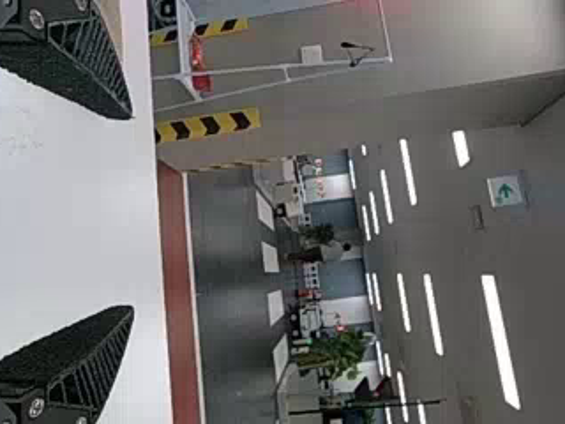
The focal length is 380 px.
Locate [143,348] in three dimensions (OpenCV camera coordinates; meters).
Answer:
(-0.205, 0.203, 0.567)

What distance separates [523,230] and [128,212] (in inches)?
131.88

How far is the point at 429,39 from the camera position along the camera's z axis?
2.221 m

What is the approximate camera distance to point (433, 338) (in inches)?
256.43

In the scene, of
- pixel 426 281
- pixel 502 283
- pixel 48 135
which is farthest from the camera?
pixel 426 281

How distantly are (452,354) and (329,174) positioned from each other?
5678mm

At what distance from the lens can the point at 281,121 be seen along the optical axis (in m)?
2.347

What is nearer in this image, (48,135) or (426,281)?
(48,135)

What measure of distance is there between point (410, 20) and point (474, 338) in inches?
150.14

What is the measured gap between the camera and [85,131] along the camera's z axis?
48.9cm

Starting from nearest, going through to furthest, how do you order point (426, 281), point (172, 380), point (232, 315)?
point (172, 380) → point (232, 315) → point (426, 281)

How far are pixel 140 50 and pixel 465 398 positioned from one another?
5.921m

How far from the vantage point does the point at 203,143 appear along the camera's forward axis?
8.453 feet

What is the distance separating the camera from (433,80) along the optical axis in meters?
2.185

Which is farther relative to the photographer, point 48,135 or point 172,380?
point 172,380

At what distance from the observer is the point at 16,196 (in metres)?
0.362

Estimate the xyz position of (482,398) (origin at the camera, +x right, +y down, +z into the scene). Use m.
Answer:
(2.364, 2.200, 4.489)

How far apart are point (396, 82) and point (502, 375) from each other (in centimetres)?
321.6

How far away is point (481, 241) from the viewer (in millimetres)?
3960

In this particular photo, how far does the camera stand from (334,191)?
10.417 m

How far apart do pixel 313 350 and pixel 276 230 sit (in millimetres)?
2894

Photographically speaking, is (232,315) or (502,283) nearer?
(502,283)

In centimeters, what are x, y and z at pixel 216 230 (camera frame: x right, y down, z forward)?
(-71.6, 20.1, 415.0)
